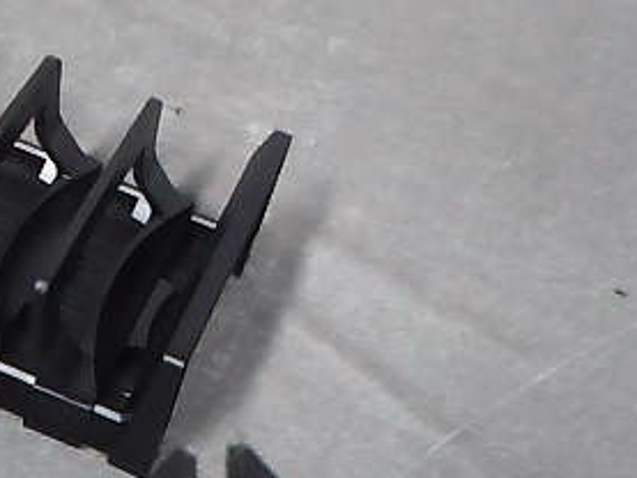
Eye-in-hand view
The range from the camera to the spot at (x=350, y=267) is 47 cm.
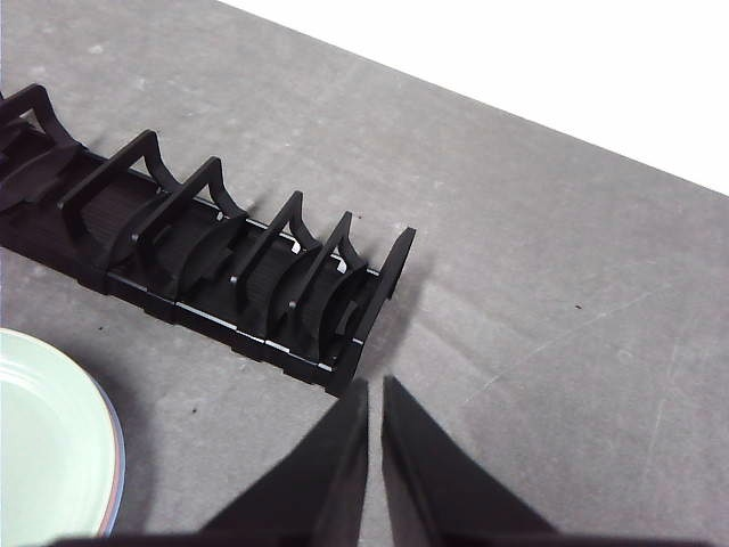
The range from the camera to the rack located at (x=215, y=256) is 41 cm.
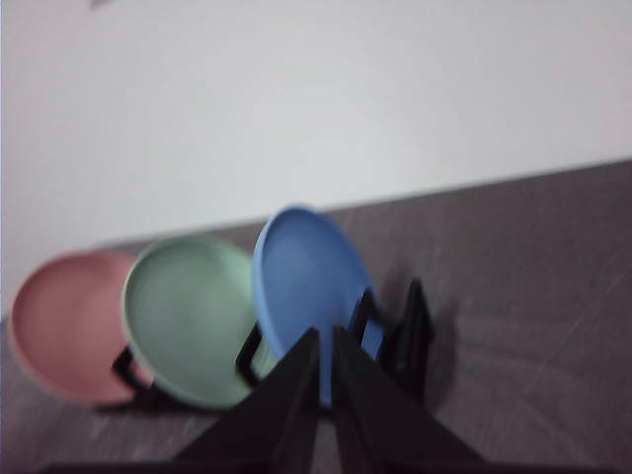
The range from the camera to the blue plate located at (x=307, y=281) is 45 cm.
